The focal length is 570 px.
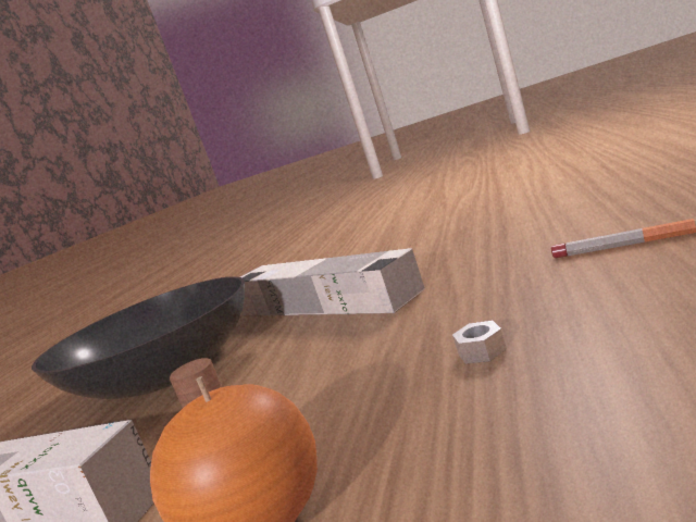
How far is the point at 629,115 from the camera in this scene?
1.068m

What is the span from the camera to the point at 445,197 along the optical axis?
873 mm

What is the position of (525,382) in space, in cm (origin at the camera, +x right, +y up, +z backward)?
(9.0, -6.2, -28.6)

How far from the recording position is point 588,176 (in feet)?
2.247

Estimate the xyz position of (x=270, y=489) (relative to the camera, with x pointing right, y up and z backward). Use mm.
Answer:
(-29, -85, -213)

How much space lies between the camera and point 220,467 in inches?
8.24

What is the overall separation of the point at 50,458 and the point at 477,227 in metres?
0.466

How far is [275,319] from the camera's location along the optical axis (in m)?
0.544

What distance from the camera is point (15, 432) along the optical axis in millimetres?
479

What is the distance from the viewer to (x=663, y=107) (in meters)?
1.029

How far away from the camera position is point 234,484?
0.684 ft

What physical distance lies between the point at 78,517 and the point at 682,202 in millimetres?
488

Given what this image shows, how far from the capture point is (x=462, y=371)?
32.0cm

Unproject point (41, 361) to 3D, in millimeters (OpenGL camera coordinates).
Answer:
(-248, -82, -472)
